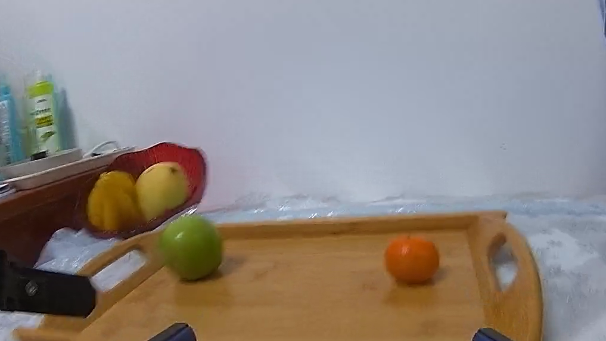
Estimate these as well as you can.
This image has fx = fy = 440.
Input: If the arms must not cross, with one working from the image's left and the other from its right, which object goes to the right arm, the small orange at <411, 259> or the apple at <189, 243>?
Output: The small orange.
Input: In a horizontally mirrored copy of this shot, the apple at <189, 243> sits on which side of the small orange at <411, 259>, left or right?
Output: Right.
